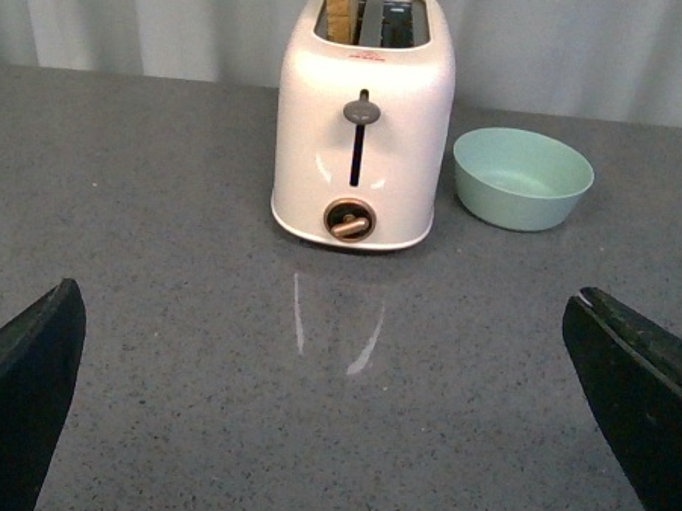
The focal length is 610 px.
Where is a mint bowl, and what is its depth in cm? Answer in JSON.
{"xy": [523, 198], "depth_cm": 49.2}
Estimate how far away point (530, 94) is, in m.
0.734
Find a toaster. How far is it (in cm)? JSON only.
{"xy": [365, 105], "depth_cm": 38.9}
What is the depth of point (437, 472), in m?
0.332
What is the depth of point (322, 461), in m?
0.335
